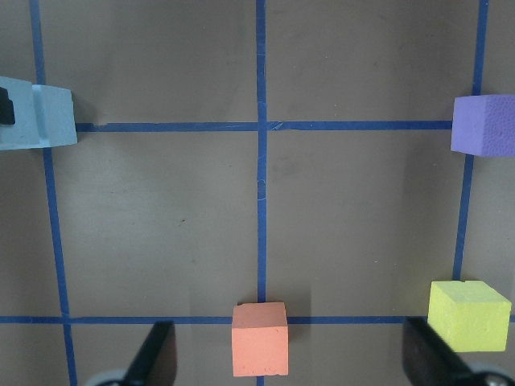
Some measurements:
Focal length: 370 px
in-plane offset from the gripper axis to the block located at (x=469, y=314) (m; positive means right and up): 0.212, -0.093
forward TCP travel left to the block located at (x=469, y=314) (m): 0.229
